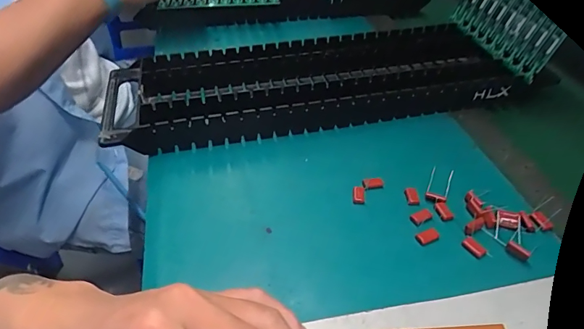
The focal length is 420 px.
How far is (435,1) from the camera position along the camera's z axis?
0.683 m

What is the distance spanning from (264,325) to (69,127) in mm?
517

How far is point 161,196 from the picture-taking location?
357 millimetres

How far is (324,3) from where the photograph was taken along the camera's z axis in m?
0.633

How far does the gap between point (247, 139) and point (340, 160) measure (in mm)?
93

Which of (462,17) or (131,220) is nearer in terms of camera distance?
(462,17)

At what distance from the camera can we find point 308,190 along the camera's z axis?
1.165 ft

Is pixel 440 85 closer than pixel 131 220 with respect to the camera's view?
Yes

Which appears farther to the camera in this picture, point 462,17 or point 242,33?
point 242,33

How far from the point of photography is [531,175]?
36.8 centimetres

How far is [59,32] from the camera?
1.393 feet

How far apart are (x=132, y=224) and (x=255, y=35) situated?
1.101ft

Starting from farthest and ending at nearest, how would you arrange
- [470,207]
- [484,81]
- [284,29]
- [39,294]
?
1. [284,29]
2. [484,81]
3. [470,207]
4. [39,294]

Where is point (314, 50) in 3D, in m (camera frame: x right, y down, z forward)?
(0.026, -0.129, 0.477)

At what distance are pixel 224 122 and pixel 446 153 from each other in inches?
7.90

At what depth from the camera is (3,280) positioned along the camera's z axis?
0.854ft

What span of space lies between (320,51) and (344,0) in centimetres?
17.5

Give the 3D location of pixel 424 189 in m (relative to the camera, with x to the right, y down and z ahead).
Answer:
(0.109, 0.021, 0.348)

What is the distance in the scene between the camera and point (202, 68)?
0.446 m

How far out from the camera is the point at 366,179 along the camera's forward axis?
357 millimetres

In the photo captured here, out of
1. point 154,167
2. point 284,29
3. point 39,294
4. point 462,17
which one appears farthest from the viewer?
point 284,29

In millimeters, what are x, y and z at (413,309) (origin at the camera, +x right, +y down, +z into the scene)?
(78, 93, 273)

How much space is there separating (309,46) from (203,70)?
0.406 feet
